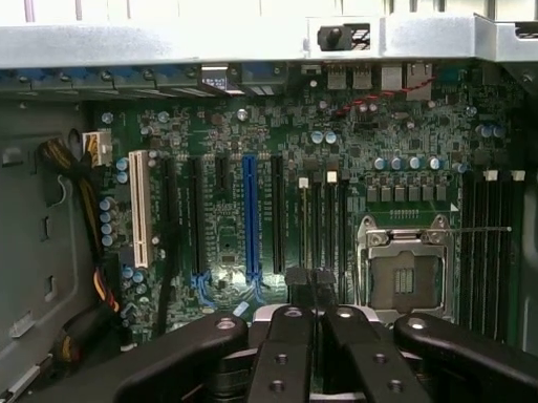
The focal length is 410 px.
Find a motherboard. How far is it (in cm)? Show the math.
Pixel: (349, 176)
Opposite edges: (99, 206), (508, 198)
Apparent size = sqrt((508 - 99)^2 + (206 - 198)^2) = 409 px
True size ≈ 31.0 cm
Distance from the camera = focal length * true size / apparent size = 410 * 31.0 / 409 = 31.1 cm
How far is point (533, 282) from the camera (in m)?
0.309
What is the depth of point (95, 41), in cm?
15.7
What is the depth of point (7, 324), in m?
0.221
